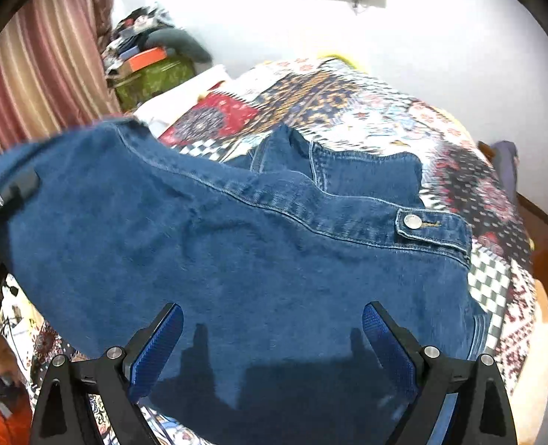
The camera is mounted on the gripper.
Report the depth value at the point at (235, 82).
about 49.1 cm
Report the depth value at the point at (232, 65).
about 128.9 cm
What is the distance between the point at (453, 154) and the point at (250, 78), measured point to point?
about 48.8 cm
Can you tell how far the point at (453, 154) is from the camera?
about 30.9 cm
What's the camera's distance to the point at (257, 125)?
about 42.7 cm
Report the depth value at the point at (250, 78).
about 49.3 cm
Give me the range from the camera to the point at (375, 153).
about 26.9 cm
